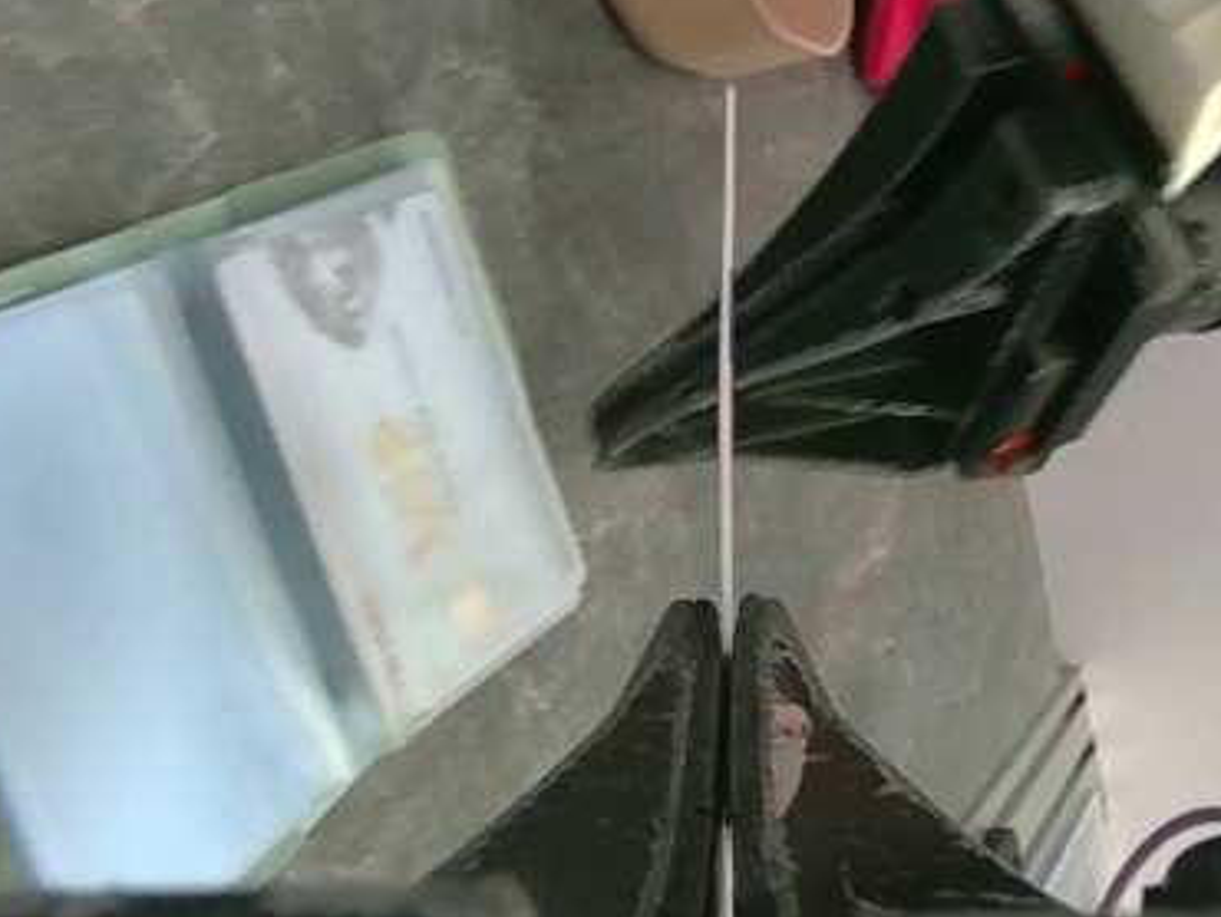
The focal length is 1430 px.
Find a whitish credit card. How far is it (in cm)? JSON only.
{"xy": [348, 282], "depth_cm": 25.2}
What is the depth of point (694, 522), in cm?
40.3
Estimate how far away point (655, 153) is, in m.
0.411
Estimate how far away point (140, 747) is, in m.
0.209
